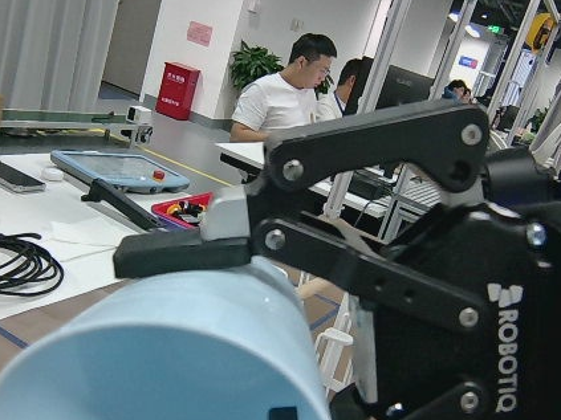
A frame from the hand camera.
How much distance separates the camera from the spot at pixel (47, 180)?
Around 1.380 metres.
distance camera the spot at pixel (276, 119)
Around 2.904 metres.
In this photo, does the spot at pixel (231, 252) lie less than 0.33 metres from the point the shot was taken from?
Yes.
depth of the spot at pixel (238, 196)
Around 0.169 metres.
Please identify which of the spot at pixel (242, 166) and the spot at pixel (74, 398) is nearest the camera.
The spot at pixel (74, 398).
